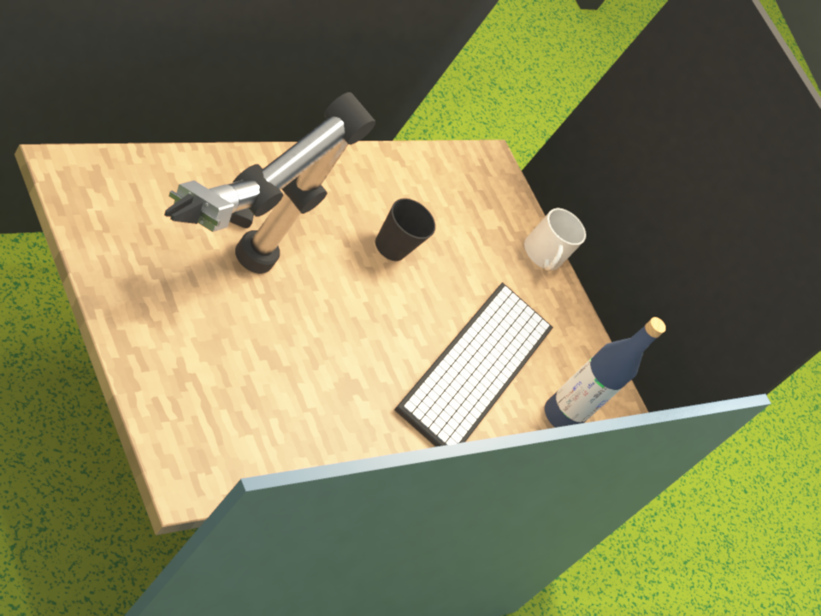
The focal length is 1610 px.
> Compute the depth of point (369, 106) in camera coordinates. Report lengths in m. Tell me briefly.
Point (369, 106) is at a depth of 3.49 meters.
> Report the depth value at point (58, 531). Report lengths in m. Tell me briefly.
From where the picture was taken, point (58, 531) is about 3.01 meters away.
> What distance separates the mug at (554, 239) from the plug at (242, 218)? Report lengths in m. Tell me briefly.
The distance of the mug at (554, 239) from the plug at (242, 218) is about 0.65 meters.
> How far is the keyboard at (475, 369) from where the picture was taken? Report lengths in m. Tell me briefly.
The camera is separated from the keyboard at (475, 369) by 2.89 meters.
